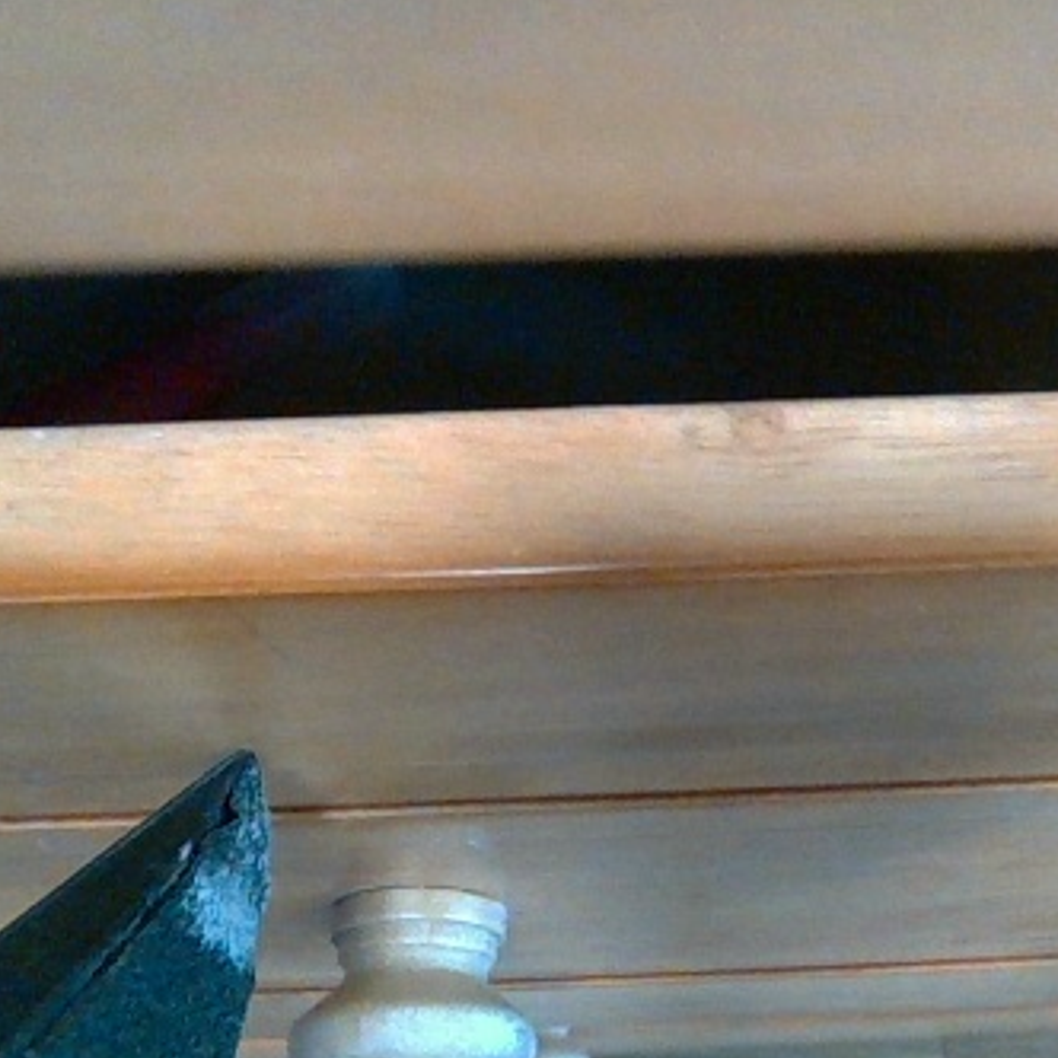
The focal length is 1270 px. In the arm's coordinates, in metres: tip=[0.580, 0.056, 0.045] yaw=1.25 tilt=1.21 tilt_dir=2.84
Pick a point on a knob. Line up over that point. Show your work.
Knob: at (415, 1008)
Spot straight below the gripper: (755, 781)
Gap right in the picture ~ -0.030 m
Gap up in the picture ~ -0.011 m
Picture right, in the arm's axes = (cos(yaw), sin(yaw)) = (cos(1.25), sin(1.25)) = (0.315, 0.949)
Picture up, in the arm's axes = (-sin(yaw), cos(yaw)) = (-0.949, 0.315)
Move = gap right * picture right + gap up * picture up = -0.030 * (0.315, 0.949) + (-0.011) * (-0.949, 0.315) = (0.001, -0.032) m
New position = tip + move = (0.580, 0.056) + (0.001, -0.032) = (0.581, 0.024) m
Length of the move = sqrt(0.001**2 + (-0.032)**2) = 0.032 m
Lined up already (within 0.02 m)? 0.032 >= 0.02, so no
